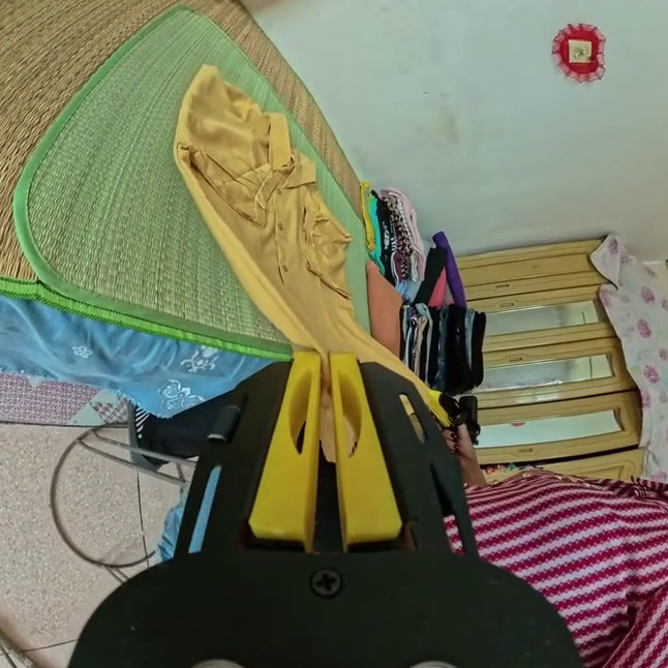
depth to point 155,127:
29.0 centimeters.
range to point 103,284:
21.9 centimeters.
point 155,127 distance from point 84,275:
23.9 centimeters.
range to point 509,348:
160.6 centimeters.
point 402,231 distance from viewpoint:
114.0 centimeters.
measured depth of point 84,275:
20.1 centimeters.
